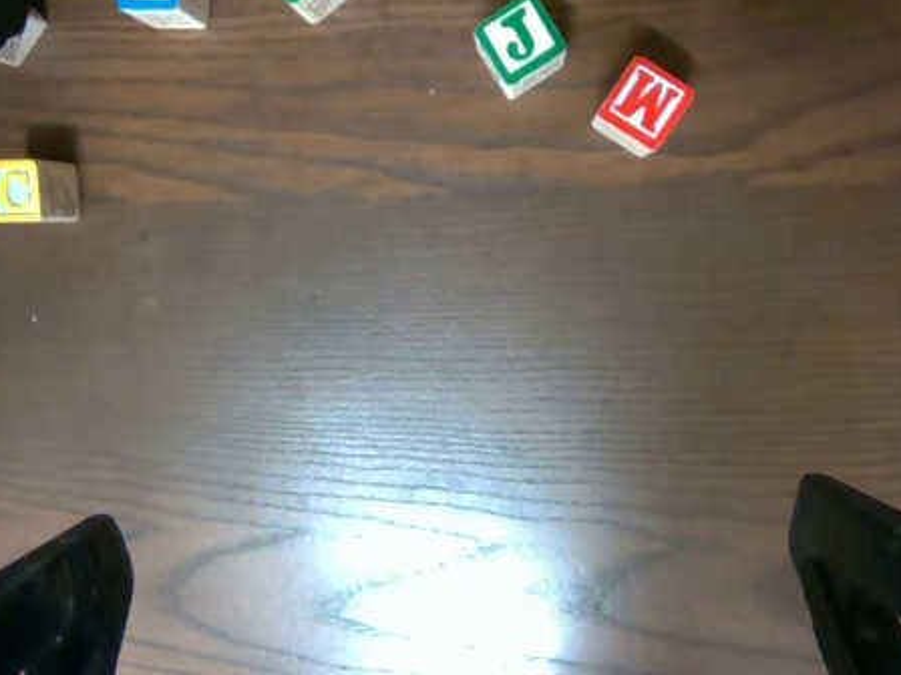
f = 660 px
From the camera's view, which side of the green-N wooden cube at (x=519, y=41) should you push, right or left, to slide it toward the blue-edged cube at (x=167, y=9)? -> right
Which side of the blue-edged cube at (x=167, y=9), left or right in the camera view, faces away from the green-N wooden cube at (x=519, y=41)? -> left
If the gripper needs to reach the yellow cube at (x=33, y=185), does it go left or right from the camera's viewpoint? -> left
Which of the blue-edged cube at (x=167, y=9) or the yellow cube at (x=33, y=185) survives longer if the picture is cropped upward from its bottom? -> the blue-edged cube
